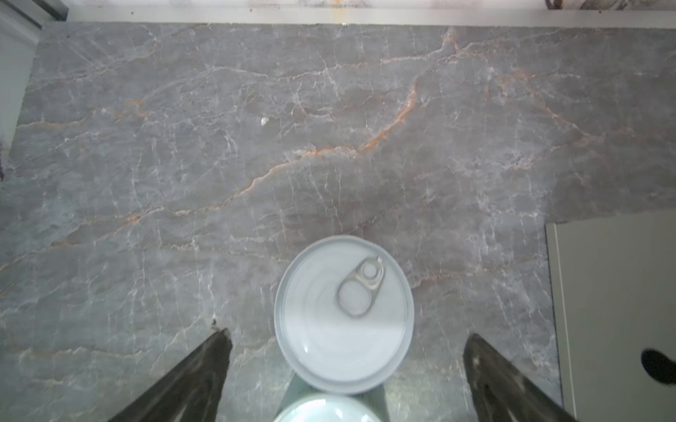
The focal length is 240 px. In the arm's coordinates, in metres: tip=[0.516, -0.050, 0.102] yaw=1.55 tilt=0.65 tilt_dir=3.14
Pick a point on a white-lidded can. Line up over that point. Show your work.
White-lidded can: at (343, 314)
Where the gripper would land: (344, 321)
Offset right in the image ≈ 0.000 m
Offset up in the image ≈ 0.003 m
Image right, in the arm's axes = (cos(yaw), sin(yaw)) = (cos(1.55), sin(1.55)) = (0.021, 1.000)
Image up, in the arm's axes = (-sin(yaw), cos(yaw)) = (-1.000, 0.021)
Move = offset right × image right + offset up × image up = 0.000 × (0.021, 1.000) + 0.003 × (-1.000, 0.021) = (-0.003, 0.000) m
Target = tip + move = (0.516, -0.050) + (-0.003, 0.000) = (0.513, -0.050) m
Distance to move = √((-0.003)² + 0.000²) = 0.003 m
Lined up before moving (within 0.02 m)? 0.003 < 0.02, so yes
